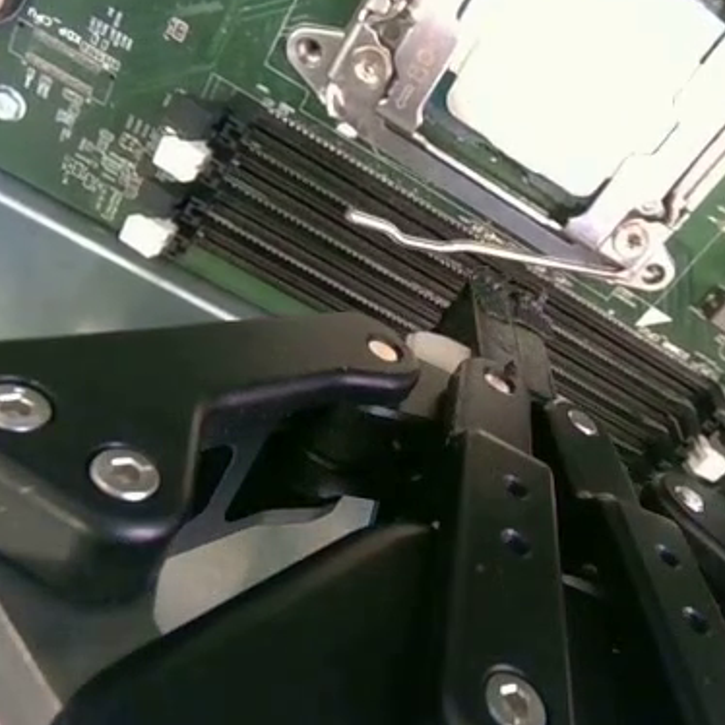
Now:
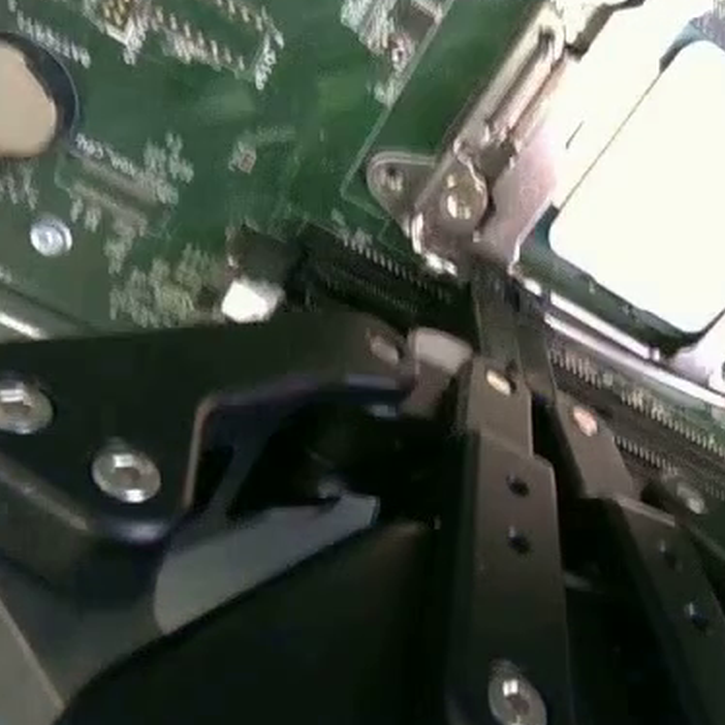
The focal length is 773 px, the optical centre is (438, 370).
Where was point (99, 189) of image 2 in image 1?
[50, 57]
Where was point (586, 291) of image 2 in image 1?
[486, 159]
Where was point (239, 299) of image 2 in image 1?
[169, 152]
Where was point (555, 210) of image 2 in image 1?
[452, 75]
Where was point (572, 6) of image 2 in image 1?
out of view
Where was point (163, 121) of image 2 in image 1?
out of view
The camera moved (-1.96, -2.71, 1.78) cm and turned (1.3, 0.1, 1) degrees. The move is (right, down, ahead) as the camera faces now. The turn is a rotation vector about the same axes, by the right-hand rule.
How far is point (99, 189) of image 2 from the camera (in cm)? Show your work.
Match in image 1: (50, 57)
Lens distortion: small
Without the rotation = (50, 57) rotated by (-1.3, -0.1, -1) degrees = (47, 84)
Disparity in y = 84 − 189 = -105 px
Pixels from centre = 84 − 370 = -286 px
Depth = (focal length × move down − pixels from centre × move ahead) / disparity = (773 × (-2.71) − (-286) × 1.78) / (-105) = (-2094.83 − (-509.08)) / (-105) = -1585.75 / (-105) = 15.1 cm
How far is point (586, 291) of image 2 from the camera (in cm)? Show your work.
Match in image 1: (486, 159)
Lens distortion: small
Without the rotation = (486, 159) rotated by (-1.3, -0.1, -1) degrees = (481, 177)
Disparity in y = 177 − 291 = -114 px
Pixels from centre = 177 − 370 = -193 px
Depth = (focal length × move down − pixels from centre × move ahead) / disparity = (773 × (-2.71) − (-193) × 1.78) / (-114) = (-2094.83 − (-343.54)) / (-114) = -1751.29 / (-114) = 15.4 cm
